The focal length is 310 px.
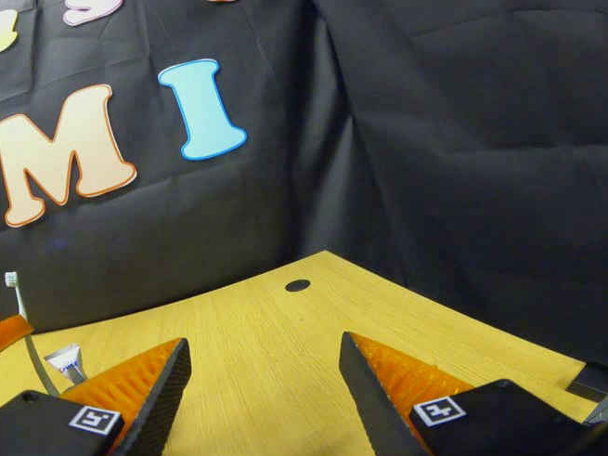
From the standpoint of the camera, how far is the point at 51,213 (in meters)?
0.52

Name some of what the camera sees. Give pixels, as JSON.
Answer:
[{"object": "toothpaste", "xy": [66, 358]}]

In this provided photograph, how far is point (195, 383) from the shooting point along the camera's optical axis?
0.34 meters

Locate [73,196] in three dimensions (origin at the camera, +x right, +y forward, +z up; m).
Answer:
(-0.540, 0.546, 0.081)

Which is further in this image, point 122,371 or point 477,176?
point 477,176

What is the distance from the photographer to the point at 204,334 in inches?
18.30

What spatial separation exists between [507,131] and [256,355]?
2.045 feet

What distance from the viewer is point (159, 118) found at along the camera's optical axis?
0.62 m

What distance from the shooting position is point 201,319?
1.704ft

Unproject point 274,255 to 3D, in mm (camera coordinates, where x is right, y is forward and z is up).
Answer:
(-76, 767, -83)

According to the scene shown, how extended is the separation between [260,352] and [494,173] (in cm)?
56.7

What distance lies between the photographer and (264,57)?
68.2 centimetres

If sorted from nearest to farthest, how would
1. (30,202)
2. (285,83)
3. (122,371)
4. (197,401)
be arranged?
(122,371) → (197,401) → (30,202) → (285,83)

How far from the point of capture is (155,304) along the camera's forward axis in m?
0.65

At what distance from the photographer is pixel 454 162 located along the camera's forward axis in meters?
0.58

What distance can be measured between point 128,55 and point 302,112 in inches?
20.22

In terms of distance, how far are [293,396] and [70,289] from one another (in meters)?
0.62

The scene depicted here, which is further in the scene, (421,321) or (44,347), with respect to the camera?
(44,347)
